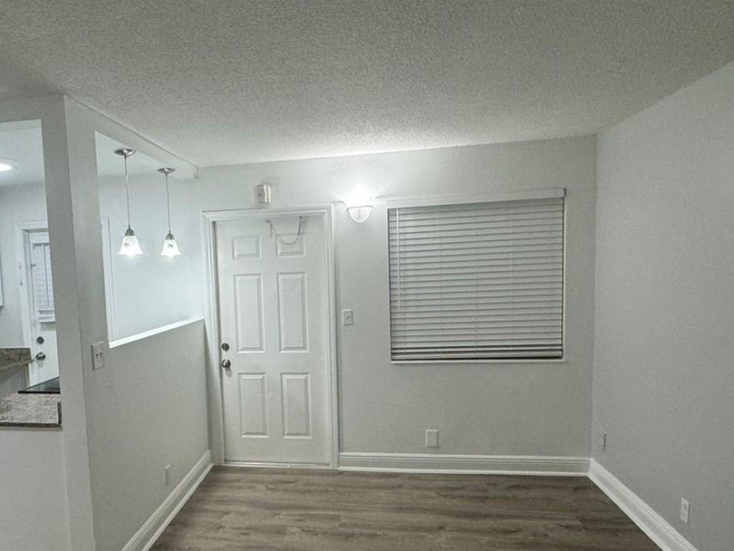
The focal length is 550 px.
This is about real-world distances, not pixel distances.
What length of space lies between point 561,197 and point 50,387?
3819mm

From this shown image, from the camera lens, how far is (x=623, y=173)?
396 centimetres

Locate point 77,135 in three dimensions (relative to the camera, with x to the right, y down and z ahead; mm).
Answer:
(-1390, -660, 2447)

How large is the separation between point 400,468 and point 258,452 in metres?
1.15

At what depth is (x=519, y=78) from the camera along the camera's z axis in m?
2.82

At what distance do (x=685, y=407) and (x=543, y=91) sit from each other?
5.83 feet

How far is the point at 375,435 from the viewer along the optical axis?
4.38 metres

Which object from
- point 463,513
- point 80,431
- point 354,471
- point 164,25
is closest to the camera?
point 164,25

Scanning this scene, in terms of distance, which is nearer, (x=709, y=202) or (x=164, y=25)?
(x=164, y=25)

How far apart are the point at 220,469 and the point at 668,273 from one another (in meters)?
3.35

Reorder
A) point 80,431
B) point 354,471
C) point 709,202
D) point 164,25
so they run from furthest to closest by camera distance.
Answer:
1. point 354,471
2. point 709,202
3. point 80,431
4. point 164,25

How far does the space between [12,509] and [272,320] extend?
93.2 inches

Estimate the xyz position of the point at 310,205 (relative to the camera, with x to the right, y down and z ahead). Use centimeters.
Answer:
(-50, -52, 430)

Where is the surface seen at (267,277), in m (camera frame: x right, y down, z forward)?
(-0.85, 0.04, 4.40)

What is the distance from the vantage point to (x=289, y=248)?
14.4 feet

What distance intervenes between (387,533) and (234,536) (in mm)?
939

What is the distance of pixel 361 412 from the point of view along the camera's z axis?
437 centimetres

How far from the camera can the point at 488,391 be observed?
173 inches

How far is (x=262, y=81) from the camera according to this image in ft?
8.10

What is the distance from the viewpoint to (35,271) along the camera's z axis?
4421 millimetres

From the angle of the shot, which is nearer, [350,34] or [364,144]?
[350,34]

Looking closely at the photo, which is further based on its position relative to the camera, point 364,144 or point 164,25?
point 364,144

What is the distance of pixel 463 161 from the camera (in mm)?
4330
